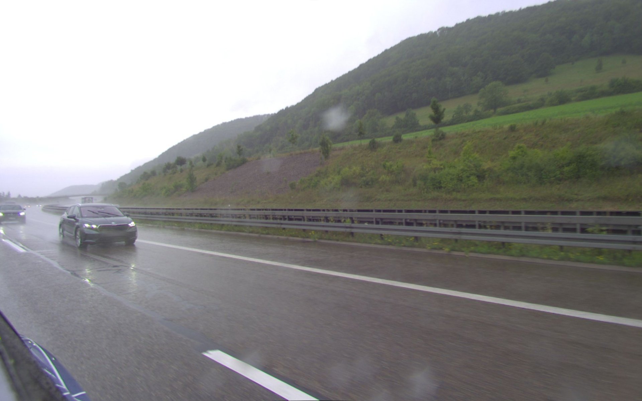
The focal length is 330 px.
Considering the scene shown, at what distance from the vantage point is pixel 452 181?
34.2 meters

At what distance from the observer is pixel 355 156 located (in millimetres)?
58270

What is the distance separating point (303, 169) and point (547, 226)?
2203 inches

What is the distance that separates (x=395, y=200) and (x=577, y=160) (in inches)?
639

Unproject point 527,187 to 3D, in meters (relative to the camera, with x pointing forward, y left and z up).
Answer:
(29.99, -18.97, 1.02)

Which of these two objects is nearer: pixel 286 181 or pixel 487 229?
pixel 487 229

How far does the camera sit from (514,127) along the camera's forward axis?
42.3 metres

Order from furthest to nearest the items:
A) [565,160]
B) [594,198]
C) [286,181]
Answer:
[286,181] → [565,160] → [594,198]

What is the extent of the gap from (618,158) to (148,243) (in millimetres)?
34918

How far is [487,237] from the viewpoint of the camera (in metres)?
9.33

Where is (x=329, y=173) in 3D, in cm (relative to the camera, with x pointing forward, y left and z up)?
(5177, -216, 385)

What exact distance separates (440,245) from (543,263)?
2653 millimetres

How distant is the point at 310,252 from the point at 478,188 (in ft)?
80.9

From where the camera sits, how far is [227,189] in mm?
74427

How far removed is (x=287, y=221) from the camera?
57.2 feet

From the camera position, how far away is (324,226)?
1341 cm

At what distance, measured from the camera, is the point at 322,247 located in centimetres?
1331

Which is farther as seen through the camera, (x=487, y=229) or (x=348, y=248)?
(x=348, y=248)

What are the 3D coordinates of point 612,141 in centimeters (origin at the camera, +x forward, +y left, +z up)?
(2918, -2591, 496)

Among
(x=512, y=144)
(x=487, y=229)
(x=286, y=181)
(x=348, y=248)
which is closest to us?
(x=487, y=229)

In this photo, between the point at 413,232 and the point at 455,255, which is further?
the point at 413,232

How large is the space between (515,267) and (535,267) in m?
0.47

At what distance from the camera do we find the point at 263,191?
200 ft
